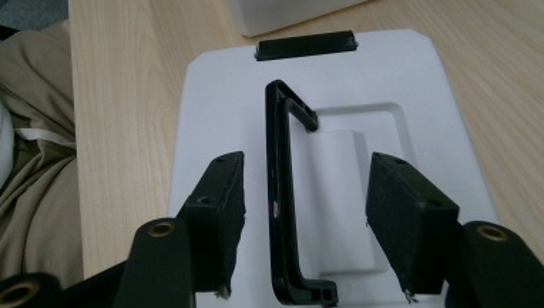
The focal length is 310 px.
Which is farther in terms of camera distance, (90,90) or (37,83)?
(37,83)

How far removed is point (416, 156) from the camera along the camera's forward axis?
17.2 centimetres

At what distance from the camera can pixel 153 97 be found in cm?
24.8

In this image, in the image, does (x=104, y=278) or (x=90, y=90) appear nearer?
(x=104, y=278)

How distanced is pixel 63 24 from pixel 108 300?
0.485 meters

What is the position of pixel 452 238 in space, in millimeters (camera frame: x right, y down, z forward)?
(40, 19, 68)

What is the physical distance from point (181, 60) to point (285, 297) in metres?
0.214

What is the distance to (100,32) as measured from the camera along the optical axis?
290 mm

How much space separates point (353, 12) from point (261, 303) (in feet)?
0.776

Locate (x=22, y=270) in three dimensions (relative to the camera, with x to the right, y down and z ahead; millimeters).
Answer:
(-236, 110, 294)

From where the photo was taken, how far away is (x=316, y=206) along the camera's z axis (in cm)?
16.8

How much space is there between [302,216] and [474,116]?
5.66 inches

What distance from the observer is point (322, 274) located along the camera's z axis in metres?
0.153

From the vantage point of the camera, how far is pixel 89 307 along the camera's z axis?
0.206 ft

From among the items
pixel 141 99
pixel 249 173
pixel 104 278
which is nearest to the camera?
pixel 104 278

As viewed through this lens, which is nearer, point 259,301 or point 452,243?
point 452,243

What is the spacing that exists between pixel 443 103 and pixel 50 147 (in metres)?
0.405

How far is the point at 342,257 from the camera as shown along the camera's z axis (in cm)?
15.5

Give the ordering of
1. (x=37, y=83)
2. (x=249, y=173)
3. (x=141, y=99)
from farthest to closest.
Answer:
(x=37, y=83), (x=141, y=99), (x=249, y=173)

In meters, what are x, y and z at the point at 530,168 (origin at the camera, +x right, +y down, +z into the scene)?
(0.162, 0.009, 0.191)

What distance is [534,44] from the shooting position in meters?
0.229

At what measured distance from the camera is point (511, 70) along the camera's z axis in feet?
0.729

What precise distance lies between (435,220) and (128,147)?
21.7cm
